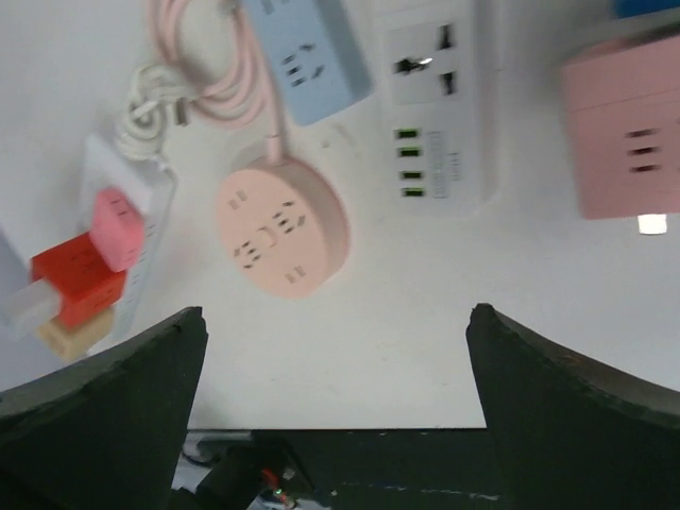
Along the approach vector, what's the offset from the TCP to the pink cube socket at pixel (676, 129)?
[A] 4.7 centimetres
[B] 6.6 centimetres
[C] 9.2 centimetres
A
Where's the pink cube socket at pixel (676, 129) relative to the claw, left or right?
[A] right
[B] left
A
